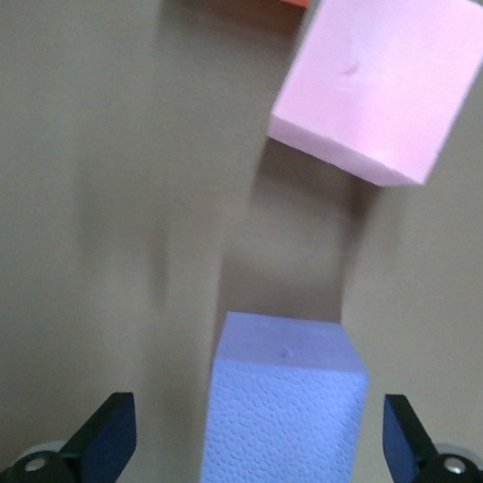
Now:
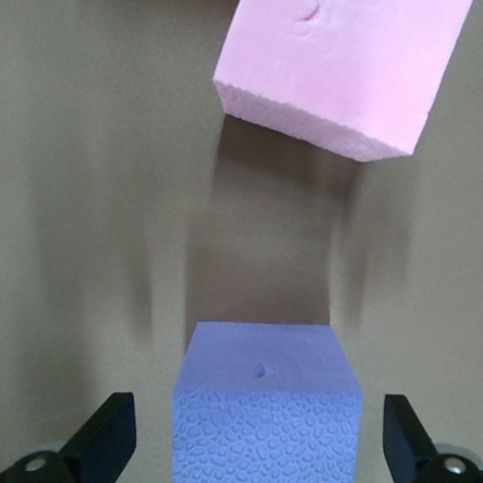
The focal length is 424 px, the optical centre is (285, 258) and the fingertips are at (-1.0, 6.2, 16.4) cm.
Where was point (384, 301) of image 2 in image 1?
[388, 306]
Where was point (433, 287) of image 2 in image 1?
[432, 297]
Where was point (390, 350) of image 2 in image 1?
[392, 350]
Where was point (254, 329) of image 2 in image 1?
[277, 321]
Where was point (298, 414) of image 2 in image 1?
[314, 388]
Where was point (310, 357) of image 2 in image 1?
[324, 345]
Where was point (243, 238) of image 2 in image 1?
[273, 242]
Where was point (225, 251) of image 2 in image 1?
[256, 252]
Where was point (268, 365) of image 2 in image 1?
[290, 349]
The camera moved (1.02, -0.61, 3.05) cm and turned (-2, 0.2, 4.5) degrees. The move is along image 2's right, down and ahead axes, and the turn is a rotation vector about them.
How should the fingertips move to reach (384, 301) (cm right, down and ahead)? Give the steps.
In image 1: (388, 306)
Lens distortion: small
With the camera's turn undone = (388, 306) rotated by (2, -0.2, -4.5) degrees = (389, 283)
Parallax in y = 283 - 301 = -18 px
Pixels from centre = 283 - 258 = 25 px
Depth = (focal length · move down - pixels from centre · move ahead) / parallax = (424 · (-0.61) - 25 · 3.05) / (-18) = (-258.64 - 76.25) / (-18) = -334.89 / (-18) = 18.6 cm
Right of the camera = (x - centre x) · depth / focal length = (384 - 285) · 18.6 / 424 = 4.3 cm
Down from the camera = (y - centre y) · depth / focal length = (301 - 258) · 18.6 / 424 = 1.9 cm
Offset = (right, down, depth) - fingertips = (4.3, 1.9, 18.6) - (-1.0, 6.2, 16.4) = (5.3, -4.3, 2.2) cm
Would closing now pinch that exact spot? no
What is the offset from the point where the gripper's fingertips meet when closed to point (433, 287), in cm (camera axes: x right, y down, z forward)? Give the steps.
In image 1: (432, 297)
Lens distortion: small
With the camera's turn undone = (432, 297) rotated by (2, -0.2, -4.5) degrees = (432, 271)
Parallax in y = 271 - 287 = -16 px
Pixels from centre = 271 - 258 = 13 px
Depth = (focal length · move down - pixels from centre · move ahead) / parallax = (424 · (-0.61) - 13 · 3.05) / (-16) = (-258.64 - 39.65) / (-16) = -298.29 / (-16) = 18.6 cm
Right of the camera = (x - centre x) · depth / focal length = (433 - 285) · 18.6 / 424 = 6.5 cm
Down from the camera = (y - centre y) · depth / focal length = (287 - 258) · 18.6 / 424 = 1.3 cm
Offset = (right, down, depth) - fingertips = (6.5, 1.3, 18.6) - (-1.0, 6.2, 16.4) = (7.5, -4.9, 2.2) cm
Would closing now pinch that exact spot? no
